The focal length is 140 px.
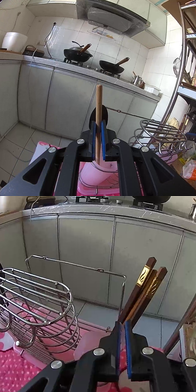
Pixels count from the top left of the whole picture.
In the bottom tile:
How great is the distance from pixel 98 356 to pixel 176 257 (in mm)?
797

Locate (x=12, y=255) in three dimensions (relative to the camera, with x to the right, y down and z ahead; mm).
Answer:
(-698, -294, 903)

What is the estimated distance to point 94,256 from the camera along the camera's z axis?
34.21 inches

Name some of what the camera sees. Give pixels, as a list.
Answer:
- pink dotted cloth (2, 368)
- pink dish rack (53, 342)

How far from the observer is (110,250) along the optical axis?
806mm

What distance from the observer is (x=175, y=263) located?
2.307 feet

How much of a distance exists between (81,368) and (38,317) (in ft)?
0.25

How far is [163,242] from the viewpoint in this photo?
0.66m

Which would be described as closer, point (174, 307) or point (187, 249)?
point (187, 249)

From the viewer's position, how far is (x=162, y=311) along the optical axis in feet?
3.13

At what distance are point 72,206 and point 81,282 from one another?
554 millimetres

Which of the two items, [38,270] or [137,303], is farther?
[38,270]

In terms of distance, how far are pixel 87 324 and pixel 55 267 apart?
80.3 centimetres

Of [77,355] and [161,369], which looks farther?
[77,355]

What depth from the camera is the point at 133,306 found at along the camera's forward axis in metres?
0.14

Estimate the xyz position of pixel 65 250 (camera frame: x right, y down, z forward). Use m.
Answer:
(-0.232, -0.300, 0.910)

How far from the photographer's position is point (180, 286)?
778 millimetres

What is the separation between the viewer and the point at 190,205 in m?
0.82
